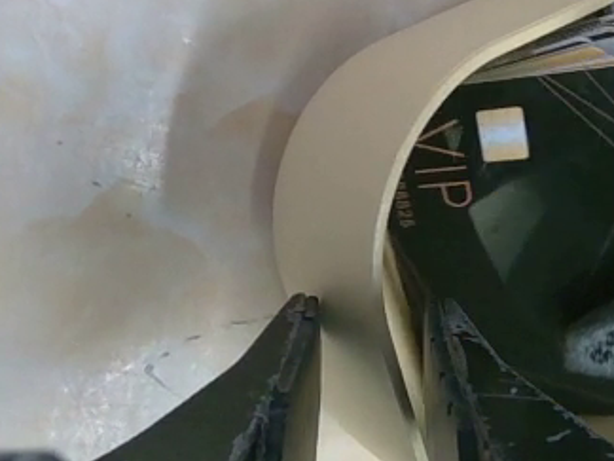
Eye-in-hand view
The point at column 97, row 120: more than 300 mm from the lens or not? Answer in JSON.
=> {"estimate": false}
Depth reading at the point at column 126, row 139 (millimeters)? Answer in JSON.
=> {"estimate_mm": 151}
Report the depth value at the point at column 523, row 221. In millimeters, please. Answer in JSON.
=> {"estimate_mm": 164}
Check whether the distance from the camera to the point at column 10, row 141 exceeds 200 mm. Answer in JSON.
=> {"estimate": false}
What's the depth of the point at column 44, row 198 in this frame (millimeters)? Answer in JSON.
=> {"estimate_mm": 146}
